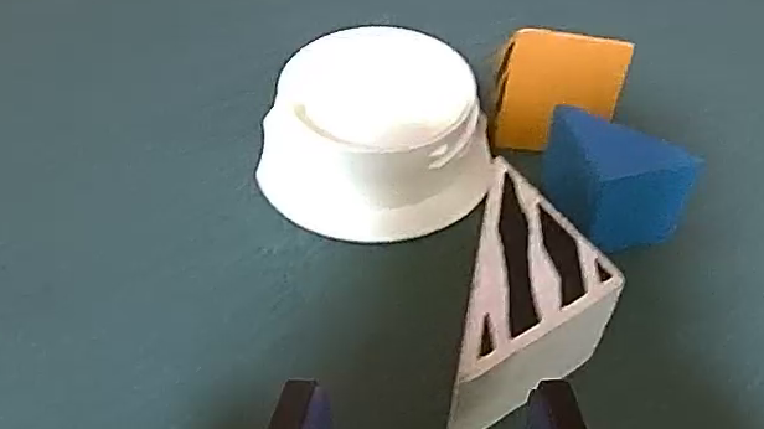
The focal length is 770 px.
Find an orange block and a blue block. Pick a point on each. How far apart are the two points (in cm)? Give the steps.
Orange block: at (542, 66), depth ≈ 18.8 cm
Blue block: at (625, 184), depth ≈ 16.9 cm
Offset in the image plane ≈ 3.4 cm
Depth offset = 18.8 - 16.9 = 1.9 cm
Total distance = √(offset in the image plane² + depth offset²) = √(3.4² + 1.9²) = 3.9 cm
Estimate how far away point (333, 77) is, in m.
0.191
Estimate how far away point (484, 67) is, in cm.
24.0
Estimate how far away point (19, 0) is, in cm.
25.5
